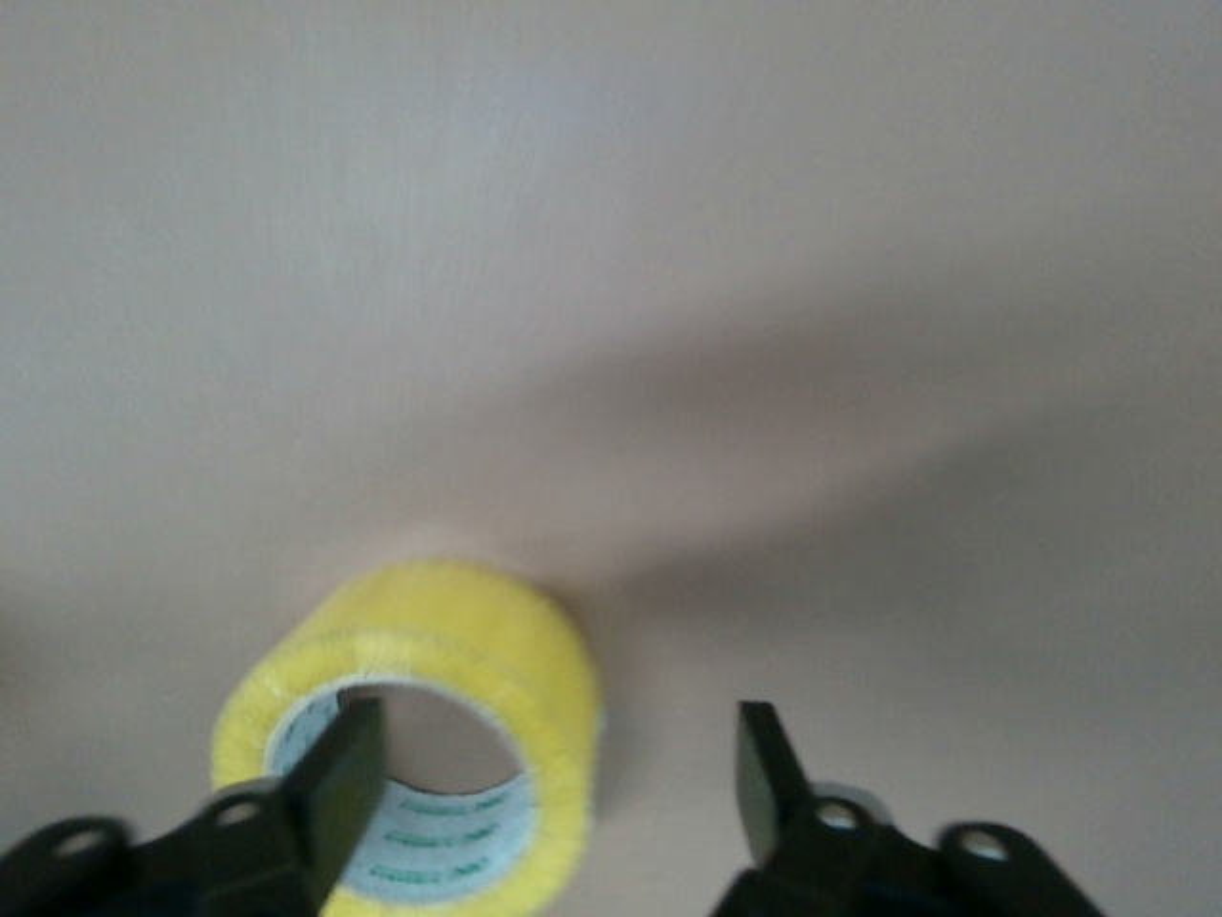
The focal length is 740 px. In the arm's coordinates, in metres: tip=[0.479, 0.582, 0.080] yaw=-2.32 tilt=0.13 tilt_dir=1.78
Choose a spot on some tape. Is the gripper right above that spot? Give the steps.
Tape: at (461, 631)
Going straight down, the gripper lands at: (599, 587)
Offset right in the picture ≈ -0.032 m
Offset up in the picture ≈ 0.007 m (measured in the arm's xy plane; from this camera angle, the point appears below the landing spot)
Picture right, in the arm's axes = (cos(yaw), sin(yaw)) = (cos(-2.32), sin(-2.32)) = (-0.681, -0.732)
Picture up, in the arm's axes = (-sin(yaw), cos(yaw)) = (0.732, -0.681)
Move = offset right × picture right + offset up × picture up = -0.032 × (-0.681, -0.732) + 0.007 × (0.732, -0.681) = (0.027, 0.019) m
Goal = tip + move = (0.479, 0.582) + (0.027, 0.019) = (0.506, 0.601) m
Distance to move = √(0.027² + 0.019²) = 0.033 m
Lined up (within 0.02 m)? 0.033 ≥ 0.02, so no
